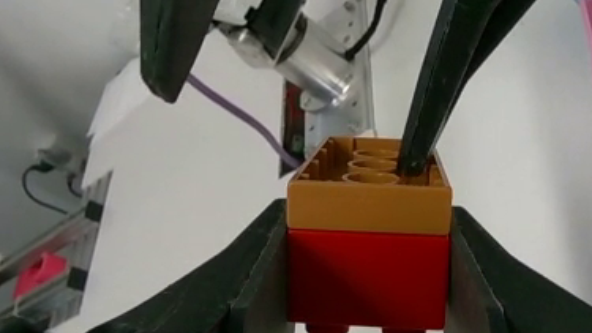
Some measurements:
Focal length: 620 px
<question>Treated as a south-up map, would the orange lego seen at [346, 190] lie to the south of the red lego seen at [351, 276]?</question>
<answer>yes</answer>
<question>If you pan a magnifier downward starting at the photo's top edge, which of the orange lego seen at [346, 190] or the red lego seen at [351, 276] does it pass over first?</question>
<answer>the orange lego</answer>
